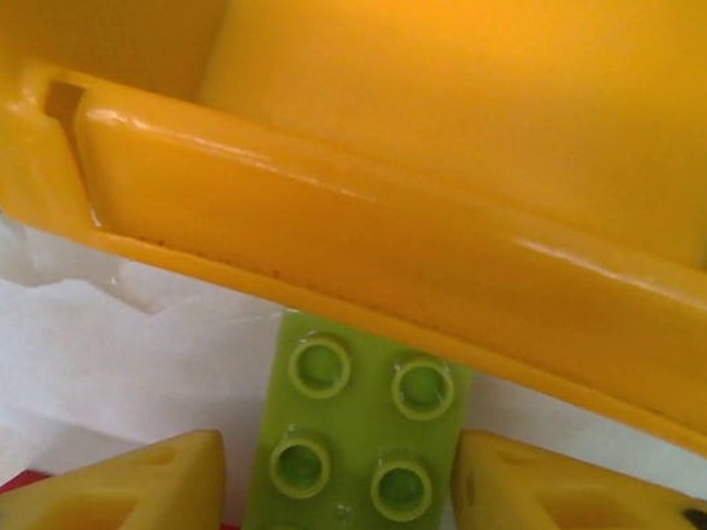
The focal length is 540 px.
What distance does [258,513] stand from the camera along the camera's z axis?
86mm

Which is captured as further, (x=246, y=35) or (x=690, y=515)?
(x=246, y=35)

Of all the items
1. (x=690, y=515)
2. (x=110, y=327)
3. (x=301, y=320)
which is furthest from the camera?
(x=110, y=327)

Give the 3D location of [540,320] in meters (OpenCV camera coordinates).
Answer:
(0.022, 0.007, 0.065)

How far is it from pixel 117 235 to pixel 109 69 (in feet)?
0.070

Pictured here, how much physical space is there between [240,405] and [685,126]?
9.9 cm

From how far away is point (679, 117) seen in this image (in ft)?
0.320

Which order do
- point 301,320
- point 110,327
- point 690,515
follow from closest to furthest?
1. point 690,515
2. point 301,320
3. point 110,327

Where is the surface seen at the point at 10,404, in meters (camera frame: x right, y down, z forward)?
(-0.071, 0.029, 0.108)

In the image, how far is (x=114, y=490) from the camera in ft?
0.228

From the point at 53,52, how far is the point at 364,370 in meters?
0.060

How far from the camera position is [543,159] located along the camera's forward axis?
98mm

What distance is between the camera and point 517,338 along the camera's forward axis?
0.068 meters

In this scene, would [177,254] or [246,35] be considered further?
[246,35]

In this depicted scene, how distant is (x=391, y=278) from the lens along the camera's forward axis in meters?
0.066

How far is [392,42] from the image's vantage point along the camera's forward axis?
3.84 inches

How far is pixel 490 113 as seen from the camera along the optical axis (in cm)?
9.8

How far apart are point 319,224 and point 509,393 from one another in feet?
0.202

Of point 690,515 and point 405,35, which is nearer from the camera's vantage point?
point 690,515

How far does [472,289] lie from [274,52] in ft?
0.202

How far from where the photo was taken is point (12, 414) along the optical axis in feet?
0.354

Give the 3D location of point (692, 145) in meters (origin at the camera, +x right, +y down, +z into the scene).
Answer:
(0.062, -0.022, 0.098)

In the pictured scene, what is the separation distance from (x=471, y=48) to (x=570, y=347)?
0.192 feet
